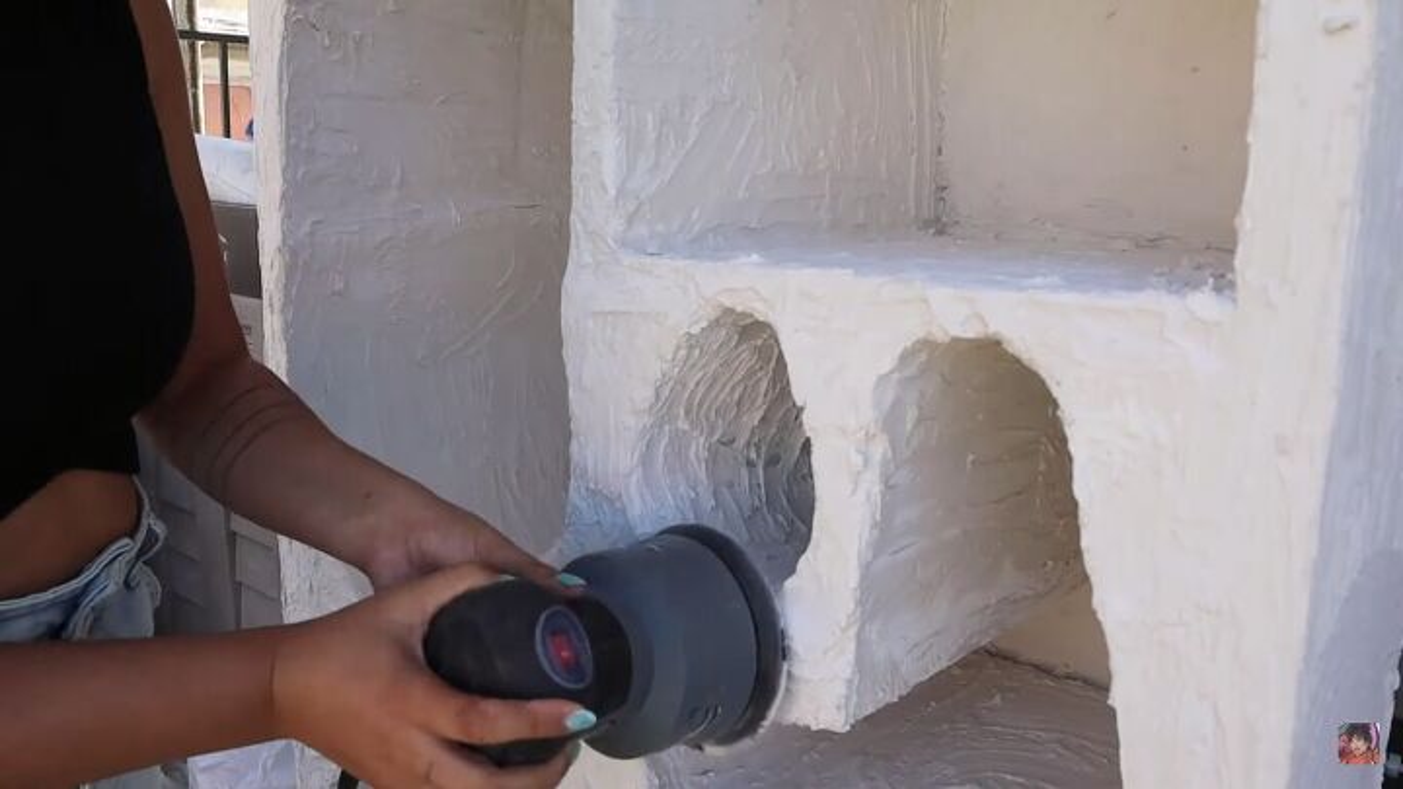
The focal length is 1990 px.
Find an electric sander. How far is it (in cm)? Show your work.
Location: (624, 647)
Endpoints: (425, 659), (780, 636)
Size in pixels = sqrt((780 - 425)**2 + (659 - 636)**2) = 356 px
Physical size ~ 18.0 cm
Distance from the camera = focal length * physical size / size in pixels = 1990 * 18.0 / 356 = 100.6 cm
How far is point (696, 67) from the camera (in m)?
1.12
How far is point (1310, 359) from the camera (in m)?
0.86
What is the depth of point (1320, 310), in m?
0.85
